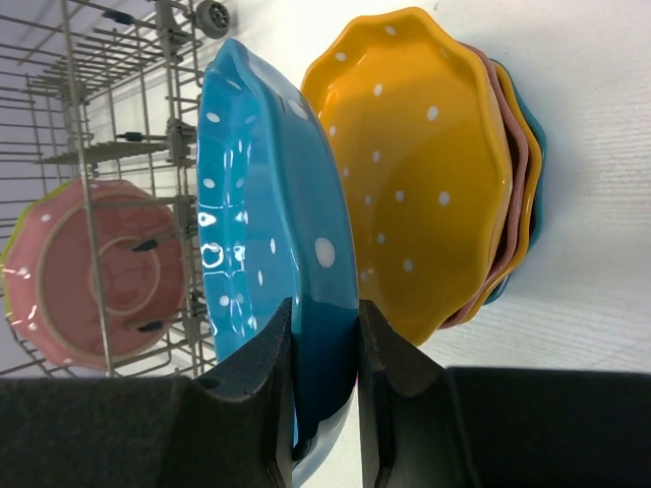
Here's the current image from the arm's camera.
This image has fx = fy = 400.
Query: From this vantage point, how far off is the spot at pixel (6, 180)?
Result: ~664mm
Query: From this vantage point, how far off is the spot at pixel (65, 254)?
Result: ~344mm
Query: From this vantage point, how far off is the spot at pixel (165, 237)?
Result: ~401mm
Query: From this vantage point, how far off is the spot at pixel (330, 254)?
Result: ~117mm
